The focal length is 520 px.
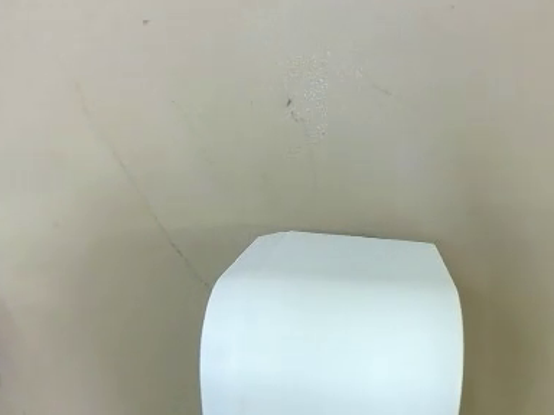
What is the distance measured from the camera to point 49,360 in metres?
0.19

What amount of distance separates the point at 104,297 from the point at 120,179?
0.142 feet

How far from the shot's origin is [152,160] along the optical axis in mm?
166

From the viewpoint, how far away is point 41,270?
18.3cm

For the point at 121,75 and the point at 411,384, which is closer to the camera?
the point at 411,384

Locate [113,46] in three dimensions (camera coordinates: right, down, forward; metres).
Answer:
(-0.054, -0.054, 0.164)

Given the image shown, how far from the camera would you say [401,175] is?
14.9 cm

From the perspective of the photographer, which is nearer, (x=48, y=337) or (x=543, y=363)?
(x=543, y=363)

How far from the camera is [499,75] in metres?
0.14

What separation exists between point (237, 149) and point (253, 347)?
8.9 cm

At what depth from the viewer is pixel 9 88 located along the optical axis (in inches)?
6.89

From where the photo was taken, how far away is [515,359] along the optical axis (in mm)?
149

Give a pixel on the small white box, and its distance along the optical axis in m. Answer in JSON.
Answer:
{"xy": [333, 363], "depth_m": 0.079}

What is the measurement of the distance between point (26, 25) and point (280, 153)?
0.353 ft

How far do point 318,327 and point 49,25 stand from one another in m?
0.15

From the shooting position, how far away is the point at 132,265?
0.17 meters

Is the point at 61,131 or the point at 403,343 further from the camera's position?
the point at 61,131

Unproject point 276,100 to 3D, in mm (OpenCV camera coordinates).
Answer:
(0, -32, 155)
